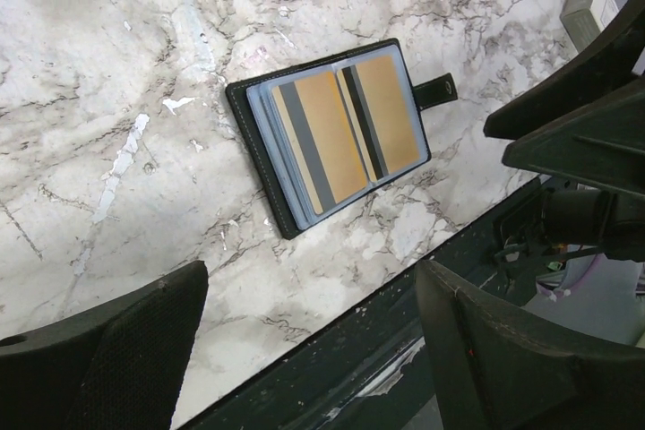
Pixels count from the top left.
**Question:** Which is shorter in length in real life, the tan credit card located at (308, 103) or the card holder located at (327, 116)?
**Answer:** The tan credit card.

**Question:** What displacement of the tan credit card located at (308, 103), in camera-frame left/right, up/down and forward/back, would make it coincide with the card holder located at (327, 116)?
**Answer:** 1.2 cm to the right / 0.6 cm down / 1.1 cm forward.

